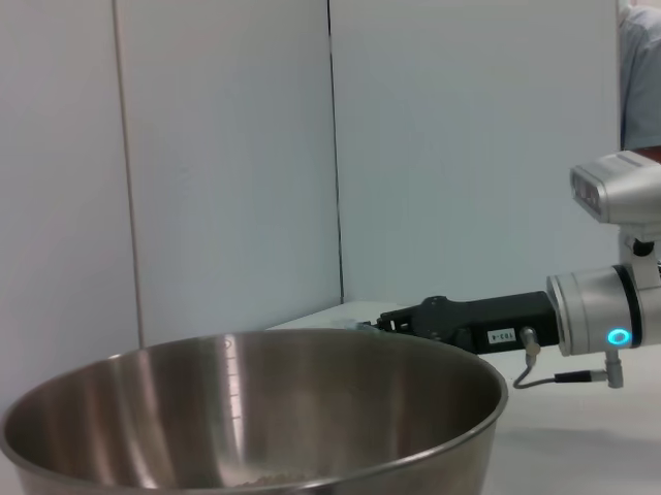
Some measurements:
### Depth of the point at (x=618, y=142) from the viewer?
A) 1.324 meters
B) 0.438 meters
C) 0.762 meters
C

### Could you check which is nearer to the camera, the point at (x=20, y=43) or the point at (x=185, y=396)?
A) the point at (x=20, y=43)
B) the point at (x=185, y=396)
B

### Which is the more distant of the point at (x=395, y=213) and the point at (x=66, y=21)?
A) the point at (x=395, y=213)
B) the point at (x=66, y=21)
A

